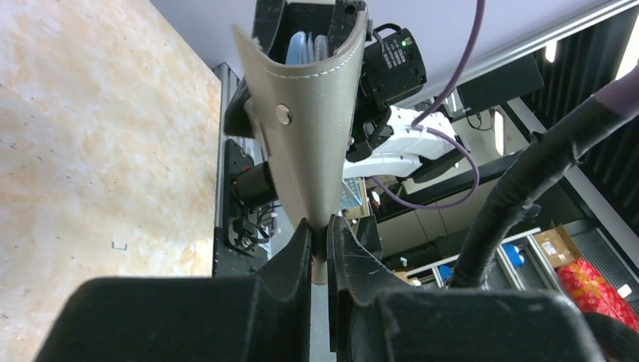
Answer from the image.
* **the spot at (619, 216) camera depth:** 339.6 centimetres.
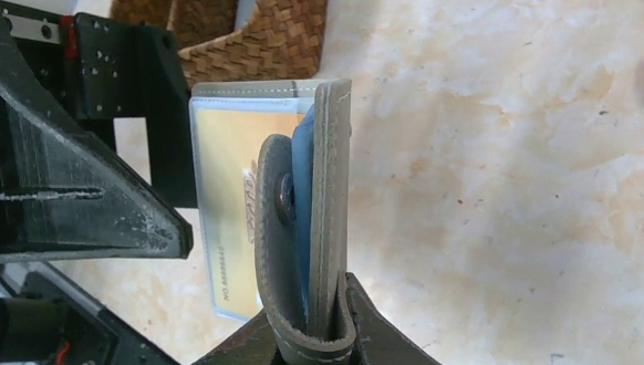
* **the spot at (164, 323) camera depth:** 41.9 centimetres.
